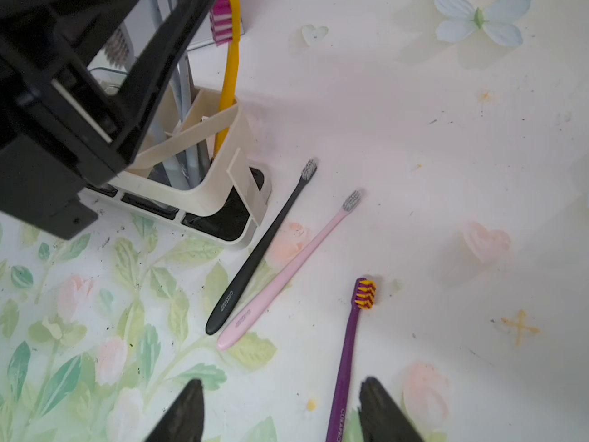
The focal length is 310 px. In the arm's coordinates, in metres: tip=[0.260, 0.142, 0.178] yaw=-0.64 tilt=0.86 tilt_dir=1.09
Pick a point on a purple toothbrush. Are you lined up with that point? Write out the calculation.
Purple toothbrush: pixel (348, 347)
Where the gripper would land, going straight down: (318, 364)
Offset right in the image ≈ 0.025 m
Offset up in the image ≈ 0.013 m
Image right, in the arm's axes = (cos(yaw), sin(yaw)) = (cos(-0.64), sin(-0.64)) = (0.802, -0.597)
Image up, in the arm's axes = (-sin(yaw), cos(yaw)) = (0.597, 0.802)
Move = offset right × image right + offset up × image up = 0.025 × (0.802, -0.597) + 0.013 × (0.597, 0.802) = (0.028, -0.004) m
Goal = tip + move = (0.260, 0.142) + (0.028, -0.004) = (0.288, 0.138) m
Length of the move = √(0.028² + (-0.004)²) = 0.028 m
Lined up (within 0.02 m)? 0.028 ≥ 0.02, so no
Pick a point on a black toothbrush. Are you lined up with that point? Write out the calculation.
Black toothbrush: pixel (259, 248)
Where the gripper would land, going straight down: (318, 364)
Offset right in the image ≈ -0.053 m
Offset up in the image ≈ 0.094 m
Image right, in the arm's axes = (cos(yaw), sin(yaw)) = (cos(-0.64), sin(-0.64)) = (0.802, -0.597)
Image up, in the arm's axes = (-sin(yaw), cos(yaw)) = (0.597, 0.802)
Move = offset right × image right + offset up × image up = -0.053 × (0.802, -0.597) + 0.094 × (0.597, 0.802) = (0.014, 0.107) m
Goal = tip + move = (0.260, 0.142) + (0.014, 0.107) = (0.274, 0.249) m
Length of the move = √(0.014² + 0.107²) = 0.108 m
Lined up (within 0.02 m)? 0.108 ≥ 0.02, so no
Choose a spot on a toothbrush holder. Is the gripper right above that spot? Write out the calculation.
Toothbrush holder: pixel (216, 168)
Where the gripper would land, going straight down: (318, 364)
Offset right in the image ≈ -0.057 m
Offset up in the image ≈ 0.115 m
Image right, in the arm's axes = (cos(yaw), sin(yaw)) = (cos(-0.64), sin(-0.64)) = (0.802, -0.597)
Image up, in the arm's axes = (-sin(yaw), cos(yaw)) = (0.597, 0.802)
Move = offset right × image right + offset up × image up = -0.057 × (0.802, -0.597) + 0.115 × (0.597, 0.802) = (0.023, 0.126) m
Goal = tip + move = (0.260, 0.142) + (0.023, 0.126) = (0.283, 0.268) m
Length of the move = √(0.023² + 0.126²) = 0.128 m
Lined up (within 0.02 m)? 0.128 ≥ 0.02, so no
